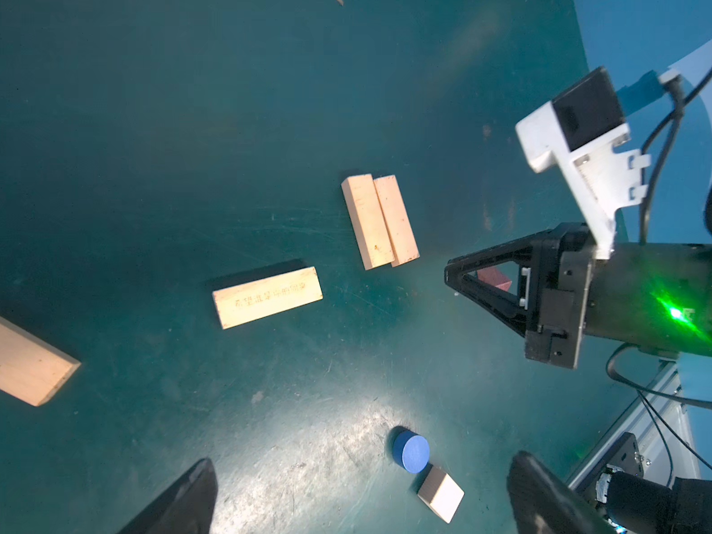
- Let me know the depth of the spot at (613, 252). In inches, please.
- ~6.9 inches.
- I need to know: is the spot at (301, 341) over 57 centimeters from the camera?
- No.
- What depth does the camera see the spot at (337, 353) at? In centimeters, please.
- ~25.1 centimeters.
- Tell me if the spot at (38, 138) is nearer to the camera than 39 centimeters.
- Yes.
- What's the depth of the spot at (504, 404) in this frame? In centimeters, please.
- ~33.1 centimeters.
